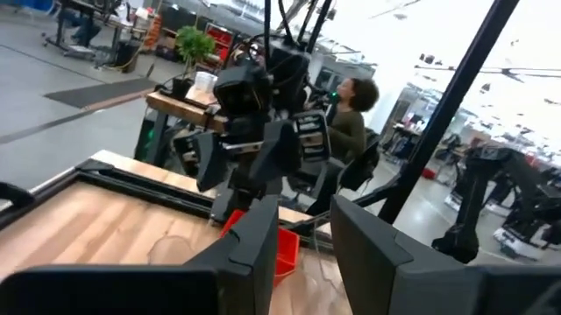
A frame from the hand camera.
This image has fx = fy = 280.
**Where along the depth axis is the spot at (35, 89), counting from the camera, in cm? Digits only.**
335.2

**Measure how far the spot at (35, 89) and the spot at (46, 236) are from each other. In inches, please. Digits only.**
156.2

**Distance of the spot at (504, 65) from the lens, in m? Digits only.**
4.380

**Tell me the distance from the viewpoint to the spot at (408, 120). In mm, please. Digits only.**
5103

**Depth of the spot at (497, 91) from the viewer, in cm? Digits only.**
461.9

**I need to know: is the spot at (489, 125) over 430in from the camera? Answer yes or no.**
No.

